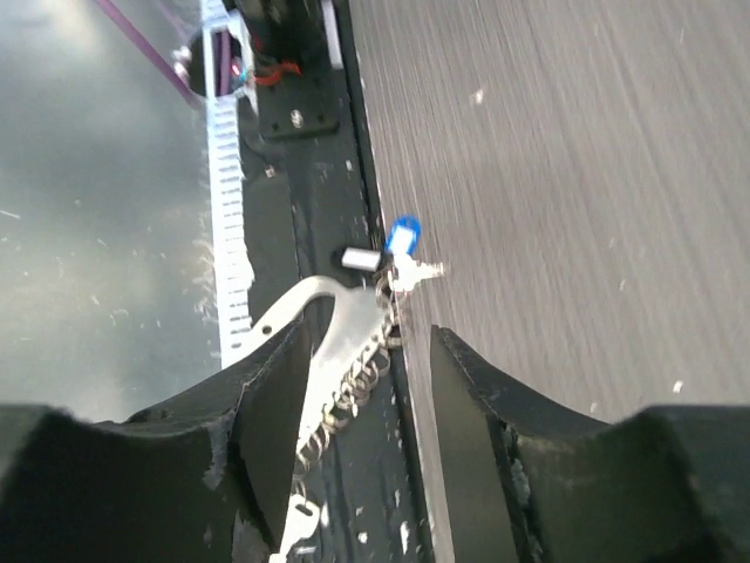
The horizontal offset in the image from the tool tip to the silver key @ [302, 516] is 4.8 centimetres left.
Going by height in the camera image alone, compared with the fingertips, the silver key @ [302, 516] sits lower.
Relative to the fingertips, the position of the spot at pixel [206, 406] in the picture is lower.
